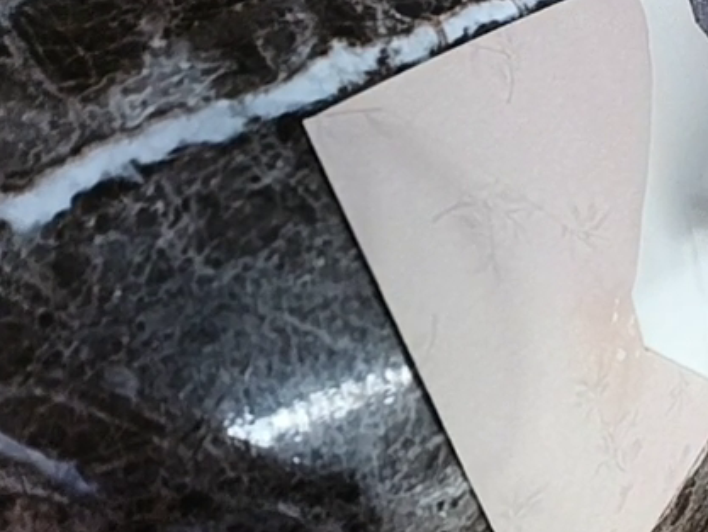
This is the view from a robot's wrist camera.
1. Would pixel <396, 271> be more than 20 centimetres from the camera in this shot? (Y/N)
N.
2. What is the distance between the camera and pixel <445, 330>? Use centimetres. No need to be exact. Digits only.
11
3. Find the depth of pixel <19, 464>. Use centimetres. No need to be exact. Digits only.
7
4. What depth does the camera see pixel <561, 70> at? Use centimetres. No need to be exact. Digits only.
12
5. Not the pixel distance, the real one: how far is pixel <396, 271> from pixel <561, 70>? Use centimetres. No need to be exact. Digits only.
6
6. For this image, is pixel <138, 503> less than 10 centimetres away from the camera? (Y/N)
Y.
